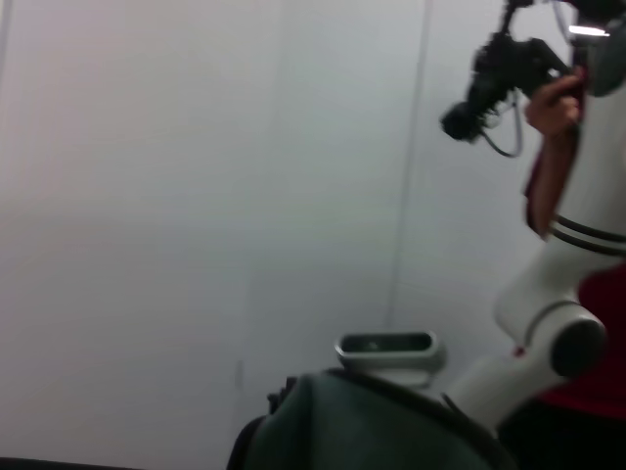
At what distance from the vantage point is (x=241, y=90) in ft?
2.839

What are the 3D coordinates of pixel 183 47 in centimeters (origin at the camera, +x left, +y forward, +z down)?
(17.5, 85.2, -27.0)

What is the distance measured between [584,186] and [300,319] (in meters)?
0.450

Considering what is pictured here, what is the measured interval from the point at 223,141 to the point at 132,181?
5.51 inches

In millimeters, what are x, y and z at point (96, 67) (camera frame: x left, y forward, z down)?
(291, 833, -237)

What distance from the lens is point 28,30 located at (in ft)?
2.684

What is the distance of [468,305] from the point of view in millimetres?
932

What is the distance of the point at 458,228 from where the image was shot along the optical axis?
927 millimetres

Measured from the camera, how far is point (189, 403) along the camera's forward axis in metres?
0.857

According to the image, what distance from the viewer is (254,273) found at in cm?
87.1

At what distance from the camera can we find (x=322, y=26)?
2.903 feet

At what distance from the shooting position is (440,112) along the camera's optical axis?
921 millimetres

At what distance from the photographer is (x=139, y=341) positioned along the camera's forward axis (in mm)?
845

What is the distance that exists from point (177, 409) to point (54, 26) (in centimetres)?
55.9

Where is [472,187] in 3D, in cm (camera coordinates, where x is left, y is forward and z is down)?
(-25.9, 93.0, -7.8)

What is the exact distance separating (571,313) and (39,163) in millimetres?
689

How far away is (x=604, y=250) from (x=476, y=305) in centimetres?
37.7

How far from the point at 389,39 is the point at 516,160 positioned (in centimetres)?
27.3
